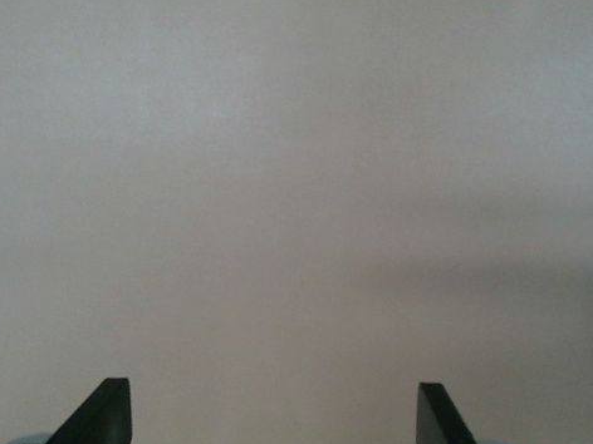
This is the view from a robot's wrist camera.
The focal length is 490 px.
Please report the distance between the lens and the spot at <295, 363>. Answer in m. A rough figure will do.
0.67 metres
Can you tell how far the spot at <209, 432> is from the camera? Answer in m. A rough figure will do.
0.69 metres
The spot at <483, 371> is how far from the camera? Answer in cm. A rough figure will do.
65 centimetres
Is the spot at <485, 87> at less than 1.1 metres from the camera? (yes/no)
yes
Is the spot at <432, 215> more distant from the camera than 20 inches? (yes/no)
yes
